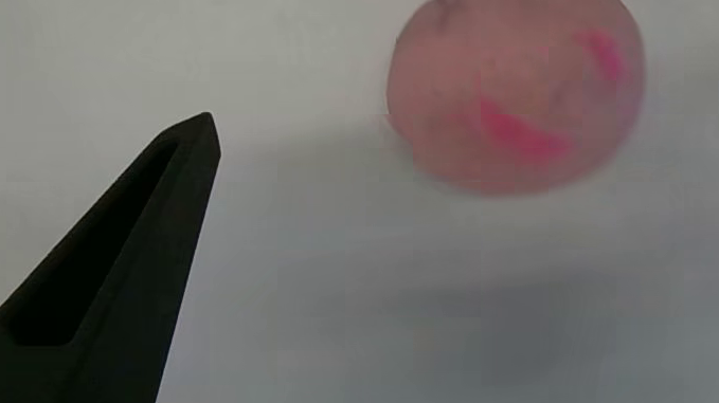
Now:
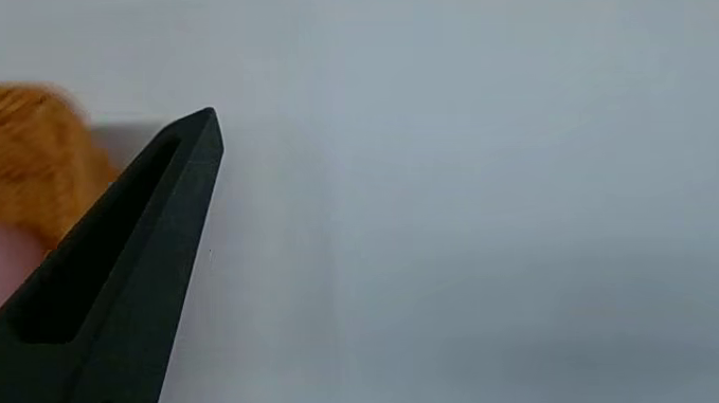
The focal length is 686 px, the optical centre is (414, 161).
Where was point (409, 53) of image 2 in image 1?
[199, 25]
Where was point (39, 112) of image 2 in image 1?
out of view
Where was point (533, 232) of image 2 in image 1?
[458, 278]
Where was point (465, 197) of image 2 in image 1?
[342, 246]
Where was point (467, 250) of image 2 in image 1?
[362, 326]
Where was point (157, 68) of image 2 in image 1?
out of view
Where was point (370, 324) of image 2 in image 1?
out of view
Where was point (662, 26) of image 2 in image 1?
out of view
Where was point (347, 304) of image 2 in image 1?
out of view
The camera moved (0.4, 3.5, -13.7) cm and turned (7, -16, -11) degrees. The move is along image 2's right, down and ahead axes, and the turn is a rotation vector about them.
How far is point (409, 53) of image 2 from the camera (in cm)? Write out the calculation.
Match in image 1: (199, 25)
Lens distortion: small
Corrected for the turn = (199, 25) rotated by (-7, 16, 11) degrees = (418, 96)
Disparity in y = 96 - 53 = 43 px
Pixels from centre = 96 - 161 = -65 px
Depth = (focal length × move down - pixels from centre × move ahead) / disparity = (686 × 3.5 - (-65) × (-13.7)) / 43 = (2401 - 890.5) / 43 = 1510.5 / 43 = 35.1 cm
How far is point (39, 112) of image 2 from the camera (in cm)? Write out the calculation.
Match in image 1: out of view, so can't triangulate
Depth by eye ≈ 31.4 cm
